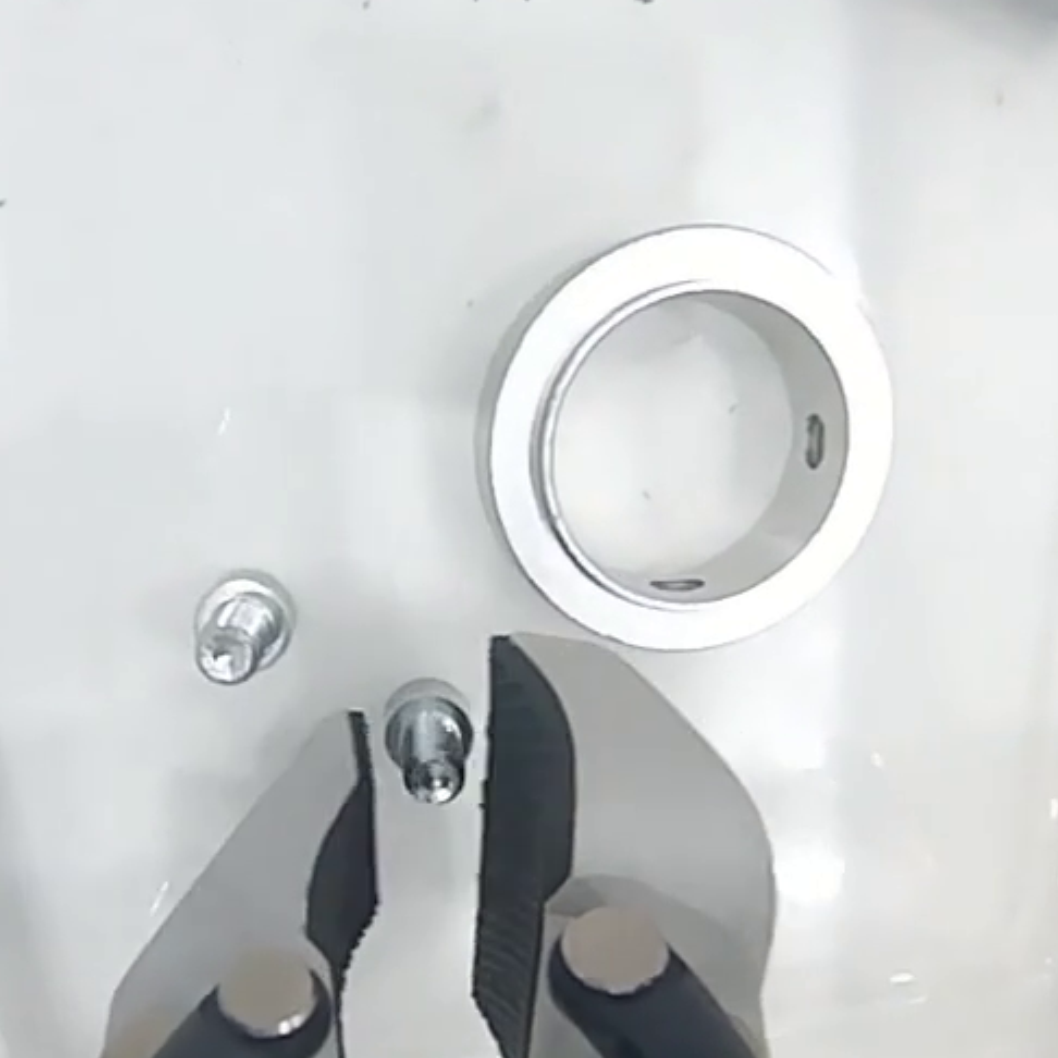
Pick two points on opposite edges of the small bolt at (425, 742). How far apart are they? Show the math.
Real span ≈ 1.7 cm
Edges: (416, 803), (436, 680)
Span in pixels = sqrt((436 - 416)^2 + (803 - 680)^2) = 125 px
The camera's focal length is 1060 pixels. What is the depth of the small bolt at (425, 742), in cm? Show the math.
Distance from the camera = focal length * real span / span in pixels = 1060 * 1.7 / 125 = 14.4 cm
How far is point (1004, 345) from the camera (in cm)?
14.4
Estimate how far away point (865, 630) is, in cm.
15.7
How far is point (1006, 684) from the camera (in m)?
0.162
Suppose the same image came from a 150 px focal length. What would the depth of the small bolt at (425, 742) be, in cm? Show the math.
Distance from the camera = focal length * real span / span in pixels = 150 * 1.7 / 125 = 2.0 cm
